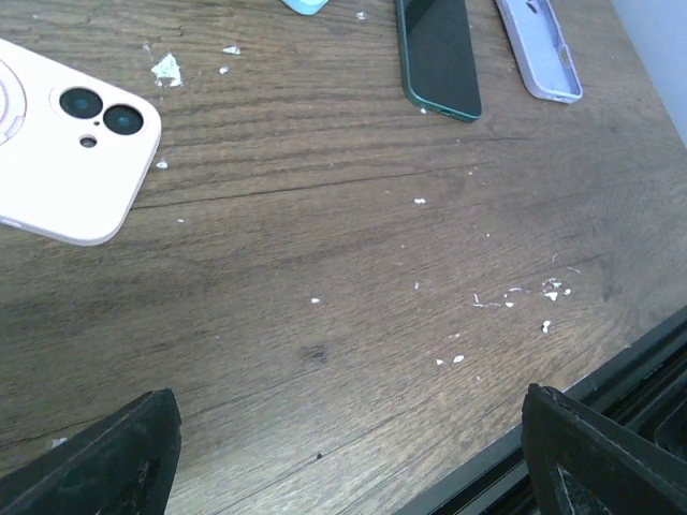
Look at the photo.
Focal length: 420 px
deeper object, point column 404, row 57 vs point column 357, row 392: point column 404, row 57
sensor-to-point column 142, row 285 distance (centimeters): 18.5
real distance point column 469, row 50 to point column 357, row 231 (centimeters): 21.1
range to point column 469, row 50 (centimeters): 35.1
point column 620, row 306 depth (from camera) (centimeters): 35.7
